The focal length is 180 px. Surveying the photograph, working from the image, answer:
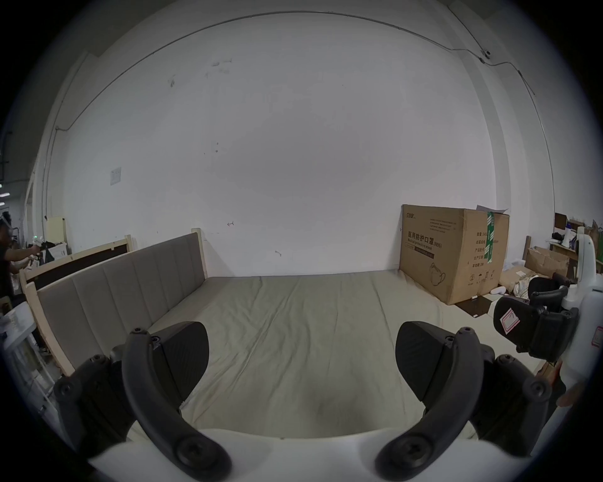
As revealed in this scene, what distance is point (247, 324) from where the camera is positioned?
696 mm

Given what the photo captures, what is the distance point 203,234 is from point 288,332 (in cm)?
97.5

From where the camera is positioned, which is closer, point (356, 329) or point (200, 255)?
point (356, 329)

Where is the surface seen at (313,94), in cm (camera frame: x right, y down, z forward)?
(8.8, -108.4, 102.2)

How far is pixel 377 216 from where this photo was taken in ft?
3.951

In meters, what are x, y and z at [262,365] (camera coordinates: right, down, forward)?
(-0.127, 0.397, 0.476)

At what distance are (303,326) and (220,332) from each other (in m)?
0.345

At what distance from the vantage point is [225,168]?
112.6 centimetres

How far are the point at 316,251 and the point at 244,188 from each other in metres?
0.672

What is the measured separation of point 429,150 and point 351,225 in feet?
3.065

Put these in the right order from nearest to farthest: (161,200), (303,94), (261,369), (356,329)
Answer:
1. (261,369)
2. (356,329)
3. (303,94)
4. (161,200)

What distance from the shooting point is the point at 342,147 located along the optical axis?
3.641 feet

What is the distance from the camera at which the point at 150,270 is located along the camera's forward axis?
2.174 ft

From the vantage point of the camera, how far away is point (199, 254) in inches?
45.57

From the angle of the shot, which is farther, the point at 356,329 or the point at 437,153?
the point at 437,153

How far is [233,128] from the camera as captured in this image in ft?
3.500

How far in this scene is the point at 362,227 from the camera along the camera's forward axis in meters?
1.220

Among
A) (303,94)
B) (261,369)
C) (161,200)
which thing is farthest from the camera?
(161,200)

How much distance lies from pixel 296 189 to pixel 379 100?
99.1 cm

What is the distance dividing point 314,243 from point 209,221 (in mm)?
782

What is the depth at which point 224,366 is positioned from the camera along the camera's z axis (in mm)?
451

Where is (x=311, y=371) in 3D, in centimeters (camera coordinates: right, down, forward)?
(2.9, 39.5, 45.2)
